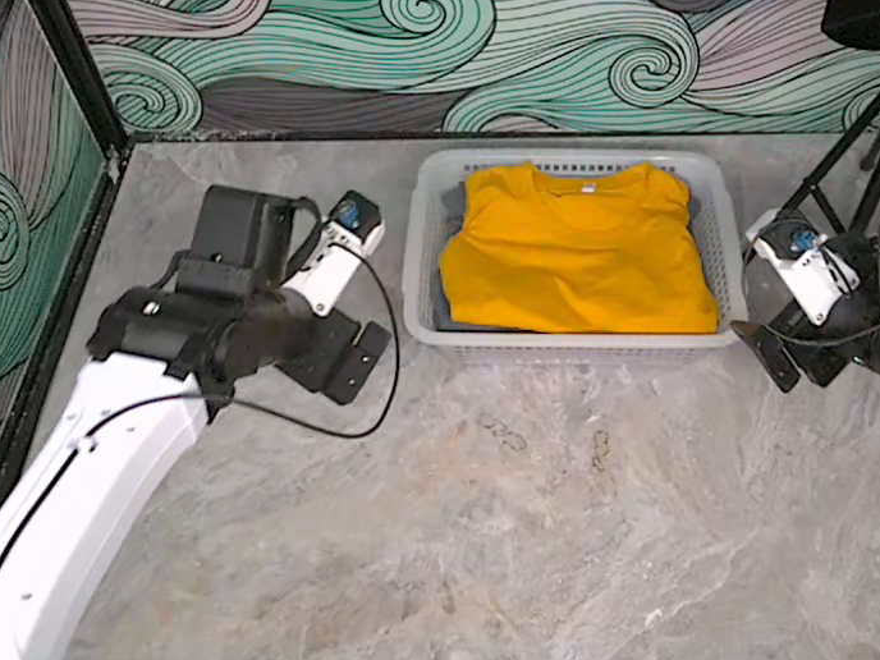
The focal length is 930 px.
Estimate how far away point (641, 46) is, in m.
1.179
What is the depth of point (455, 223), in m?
1.064
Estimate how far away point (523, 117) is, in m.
1.261
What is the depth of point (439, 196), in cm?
107.1
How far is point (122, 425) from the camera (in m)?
0.492
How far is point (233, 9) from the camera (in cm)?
113.0
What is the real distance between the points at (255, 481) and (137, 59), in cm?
57.0
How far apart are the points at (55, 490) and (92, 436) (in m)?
0.031
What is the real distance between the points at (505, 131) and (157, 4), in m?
0.464
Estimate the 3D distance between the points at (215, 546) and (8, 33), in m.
0.609
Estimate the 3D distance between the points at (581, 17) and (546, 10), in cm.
4.5
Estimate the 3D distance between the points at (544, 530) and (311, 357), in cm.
32.5
